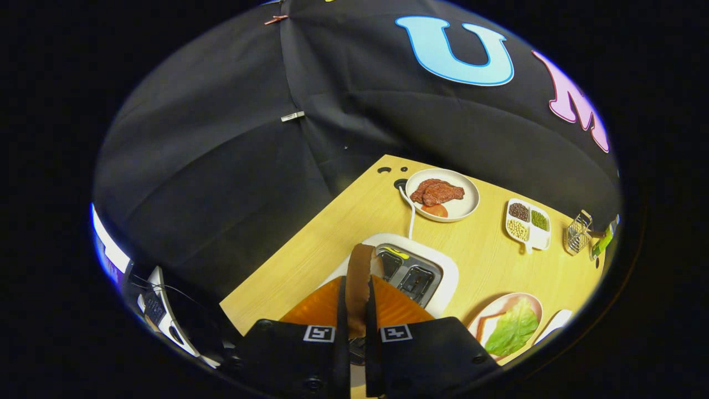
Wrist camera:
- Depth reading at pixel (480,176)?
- 21.5 inches.
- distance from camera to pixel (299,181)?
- 33.6 inches.
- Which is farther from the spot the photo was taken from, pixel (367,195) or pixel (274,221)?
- Pixel (274,221).
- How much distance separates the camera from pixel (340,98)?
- 25.0 inches.
